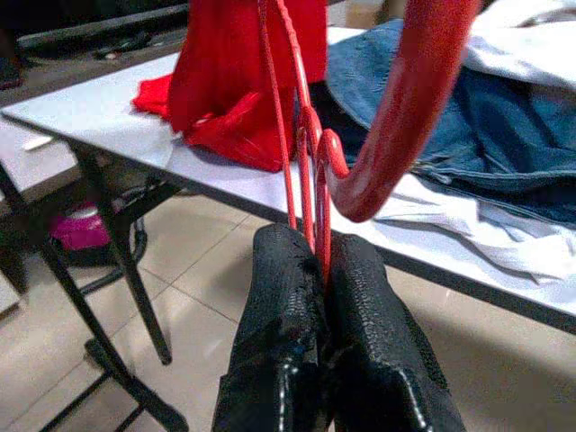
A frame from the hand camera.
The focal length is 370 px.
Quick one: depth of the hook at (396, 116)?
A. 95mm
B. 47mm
B

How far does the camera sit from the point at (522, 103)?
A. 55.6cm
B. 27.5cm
B

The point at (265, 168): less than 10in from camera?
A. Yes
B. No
B

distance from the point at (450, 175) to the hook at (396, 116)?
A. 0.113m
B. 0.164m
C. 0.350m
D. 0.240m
D

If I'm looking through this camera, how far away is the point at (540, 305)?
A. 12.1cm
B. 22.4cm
B

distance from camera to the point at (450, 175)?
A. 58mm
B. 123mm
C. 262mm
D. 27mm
C

